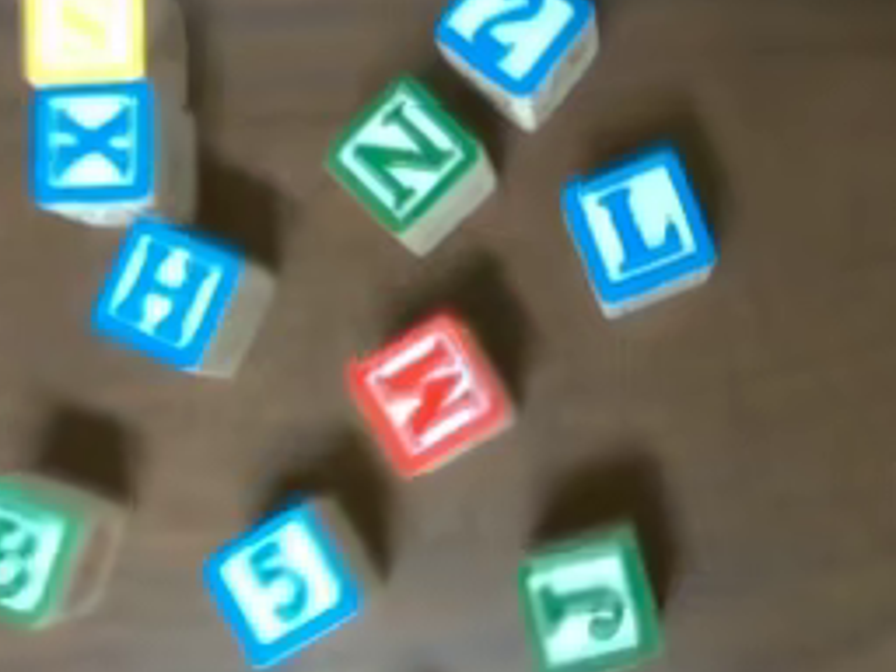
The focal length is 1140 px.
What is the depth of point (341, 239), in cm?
30.9
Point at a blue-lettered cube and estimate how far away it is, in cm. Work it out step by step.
Position in the image: (180, 309)
Edge pixels: (114, 269), (255, 331)
Apparent size = √((255 - 114)² + (331 - 269)²) = 154 px
Physical size ≈ 3.8 cm
Depth = focal length × physical size / apparent size = 1140 × 3.8 / 154 = 28.1 cm
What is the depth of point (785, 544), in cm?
30.1
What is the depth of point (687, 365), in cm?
30.4
